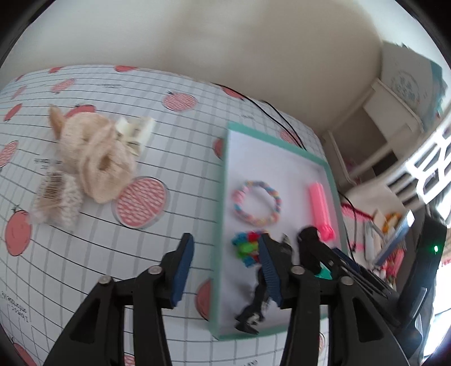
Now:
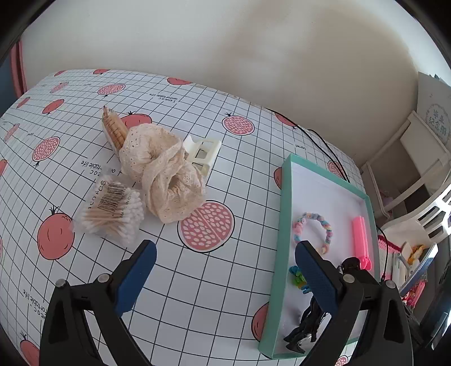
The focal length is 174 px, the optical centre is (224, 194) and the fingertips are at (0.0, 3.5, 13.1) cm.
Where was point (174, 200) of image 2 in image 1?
[108, 180]
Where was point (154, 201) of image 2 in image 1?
[89, 183]
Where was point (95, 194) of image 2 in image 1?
[42, 185]
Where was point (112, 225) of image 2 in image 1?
[55, 211]
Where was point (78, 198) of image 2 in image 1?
[32, 193]
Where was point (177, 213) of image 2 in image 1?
[111, 192]
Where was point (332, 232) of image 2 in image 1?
[281, 200]
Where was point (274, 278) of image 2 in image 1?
[215, 252]
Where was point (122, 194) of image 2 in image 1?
[61, 181]
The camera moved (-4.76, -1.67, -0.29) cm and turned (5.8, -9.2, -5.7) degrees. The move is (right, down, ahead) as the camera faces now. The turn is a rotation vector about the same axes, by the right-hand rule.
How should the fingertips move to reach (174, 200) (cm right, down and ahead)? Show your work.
Match in image 1: (108, 180)
Lens distortion: too large to triangulate
Estimated depth: about 19.1 cm
Right of the camera: about -5.8 cm
Down from the camera: about 0.7 cm
From the fingertips = (right, down, depth) - fingertips = (-5.8, 0.7, 19.1) - (0.0, 3.5, 13.1) = (-5.8, -2.8, 6.0) cm
Between the fingers? no
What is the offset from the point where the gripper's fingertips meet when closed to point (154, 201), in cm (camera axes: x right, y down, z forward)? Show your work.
Match in image 1: (89, 183)
Lens distortion: too large to triangulate
Estimated depth: about 16.5 cm
Right of the camera: about -7.1 cm
Down from the camera: about 0.7 cm
From the fingertips = (right, down, depth) - fingertips = (-7.1, 0.7, 16.5) - (0.0, 3.5, 13.1) = (-7.1, -2.8, 3.4) cm
Between the fingers? no
